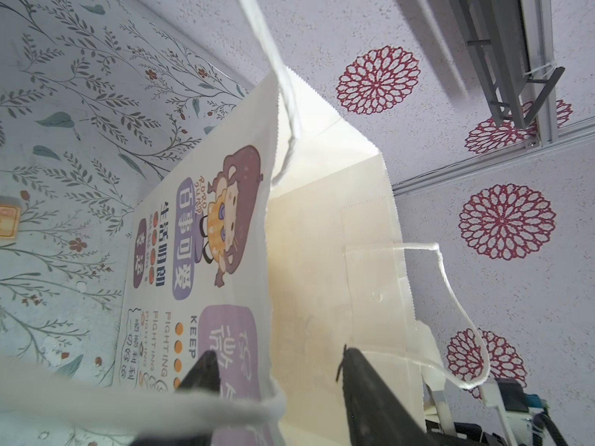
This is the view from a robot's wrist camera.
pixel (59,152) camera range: 28.0 centimetres
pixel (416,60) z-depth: 50.2 centimetres
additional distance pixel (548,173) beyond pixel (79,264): 42.8 centimetres
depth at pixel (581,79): 54.0 centimetres
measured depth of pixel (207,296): 14.7 centimetres
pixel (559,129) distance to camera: 67.4 centimetres
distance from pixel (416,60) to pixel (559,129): 48.3 centimetres
